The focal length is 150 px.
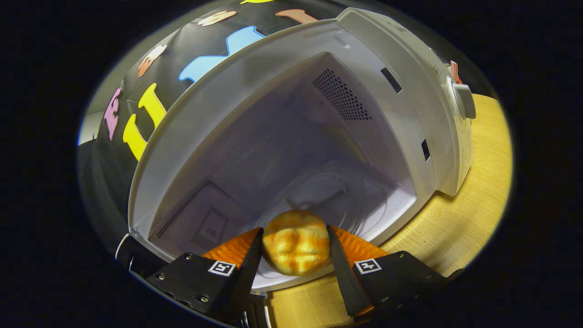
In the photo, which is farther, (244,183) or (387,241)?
(244,183)

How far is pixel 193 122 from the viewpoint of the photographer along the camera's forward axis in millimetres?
70

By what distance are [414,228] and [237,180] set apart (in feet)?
1.078

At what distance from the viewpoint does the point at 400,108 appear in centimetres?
8.4

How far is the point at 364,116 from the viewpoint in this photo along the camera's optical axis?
0.111 metres

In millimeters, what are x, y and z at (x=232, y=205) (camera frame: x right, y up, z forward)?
(-147, -95, 322)

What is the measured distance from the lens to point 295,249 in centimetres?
10.1

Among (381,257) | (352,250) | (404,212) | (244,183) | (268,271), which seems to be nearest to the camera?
(381,257)

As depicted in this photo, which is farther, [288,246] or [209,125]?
[288,246]

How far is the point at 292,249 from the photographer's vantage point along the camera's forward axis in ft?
0.329

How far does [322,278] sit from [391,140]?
19.4 centimetres

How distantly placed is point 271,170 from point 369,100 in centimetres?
25.7

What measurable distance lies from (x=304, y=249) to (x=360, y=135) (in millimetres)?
138

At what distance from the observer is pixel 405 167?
4.32 inches

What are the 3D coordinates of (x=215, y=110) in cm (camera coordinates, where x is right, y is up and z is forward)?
(-4.5, 3.9, 7.0)

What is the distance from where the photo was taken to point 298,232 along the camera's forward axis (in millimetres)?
112

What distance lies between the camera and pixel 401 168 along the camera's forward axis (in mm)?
116
